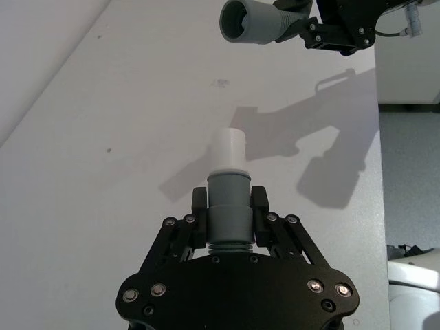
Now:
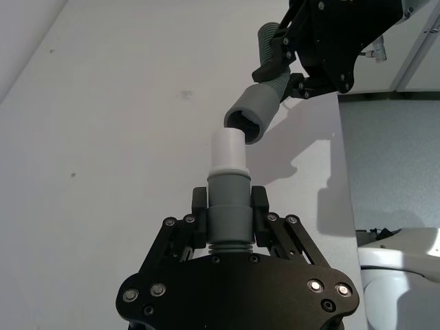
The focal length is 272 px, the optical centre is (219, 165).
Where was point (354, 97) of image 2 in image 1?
[393, 108]
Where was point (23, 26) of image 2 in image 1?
[77, 13]
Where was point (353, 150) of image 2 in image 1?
[387, 162]
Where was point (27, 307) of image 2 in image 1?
[58, 265]
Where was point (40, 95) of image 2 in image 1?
[86, 76]
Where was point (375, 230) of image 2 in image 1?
[404, 247]
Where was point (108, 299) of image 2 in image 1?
[131, 268]
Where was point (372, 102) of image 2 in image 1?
[413, 115]
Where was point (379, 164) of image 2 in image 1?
[414, 179]
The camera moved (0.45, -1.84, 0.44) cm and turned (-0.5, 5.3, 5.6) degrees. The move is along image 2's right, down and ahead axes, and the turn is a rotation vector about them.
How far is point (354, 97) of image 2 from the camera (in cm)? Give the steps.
Match in image 1: (393, 108)
Lens distortion: small
With the camera's turn undone = (393, 108) rotated by (0.5, -5.3, -5.6) degrees = (354, 94)
Shift in y = 94 - 97 = -3 px, too small to triangulate
Depth ≈ 114.1 cm
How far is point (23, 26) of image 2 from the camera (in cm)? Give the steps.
Match in image 1: (77, 13)
Lens distortion: small
With the camera's turn undone = (77, 13) rotated by (0.5, -5.3, -5.6) degrees = (27, 18)
Shift in y = 18 - 26 = -8 px, too small to triangulate
Depth ≈ 49.2 cm
